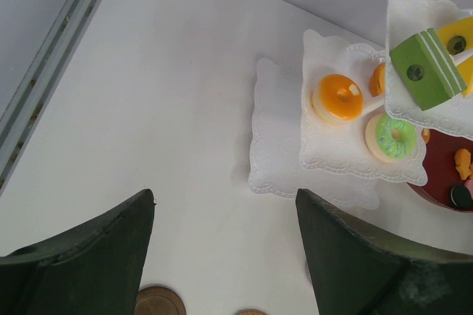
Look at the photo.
Q1. Suppose a light puff of air blows the green striped pastry located at [431, 79] slightly toward the camera's left. Do the green striped pastry located at [431, 79] and the orange doughnut located at [337, 100] end up closer together or further apart?
A1. Closer together

Q2. Viewing this photo the right way up, on which side of the orange doughnut located at [337, 100] does the green striped pastry located at [431, 79] appear: right or left?
A2. Right

Q3. To focus on the orange doughnut located at [337, 100] instead of the green striped pastry located at [431, 79], should a photographer set the lens nearer or farther?
A3. Farther

Q4. Sorting objects by depth in ascending order, with depth measured from the camera, which comes first, the green striped pastry located at [431, 79] or the orange doughnut located at [337, 100]?
A4. The green striped pastry

